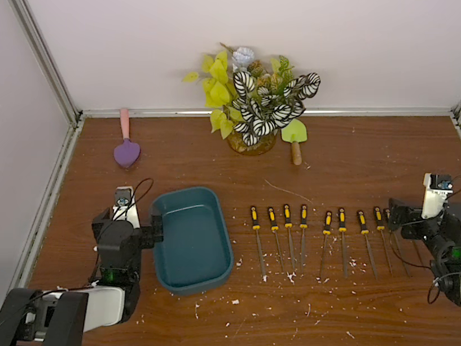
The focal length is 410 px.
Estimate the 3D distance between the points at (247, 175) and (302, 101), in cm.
25.7
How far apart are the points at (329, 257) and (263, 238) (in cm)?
15.8
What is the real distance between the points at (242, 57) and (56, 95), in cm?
58.0
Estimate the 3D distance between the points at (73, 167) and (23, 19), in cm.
39.6
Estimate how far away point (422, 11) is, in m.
1.011
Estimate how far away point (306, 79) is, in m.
0.955
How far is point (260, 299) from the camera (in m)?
0.885
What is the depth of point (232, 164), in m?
1.140
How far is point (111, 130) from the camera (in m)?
1.207
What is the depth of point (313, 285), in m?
0.900
